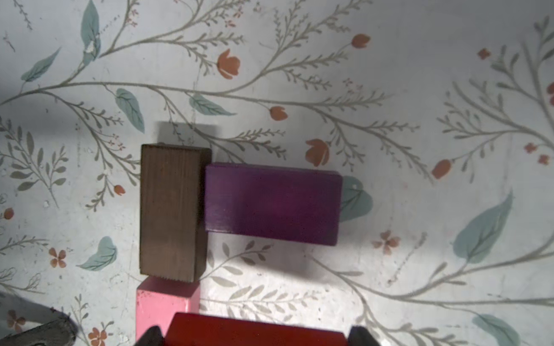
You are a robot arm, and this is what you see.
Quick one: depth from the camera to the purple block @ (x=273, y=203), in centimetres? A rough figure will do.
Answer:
12
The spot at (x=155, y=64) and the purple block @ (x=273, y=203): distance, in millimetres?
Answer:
85
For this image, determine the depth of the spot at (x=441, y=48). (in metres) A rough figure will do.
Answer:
0.12
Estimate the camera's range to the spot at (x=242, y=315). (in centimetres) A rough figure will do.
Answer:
15
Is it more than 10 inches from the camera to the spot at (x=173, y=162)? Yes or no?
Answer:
no
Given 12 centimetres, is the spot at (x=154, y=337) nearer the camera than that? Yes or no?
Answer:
yes
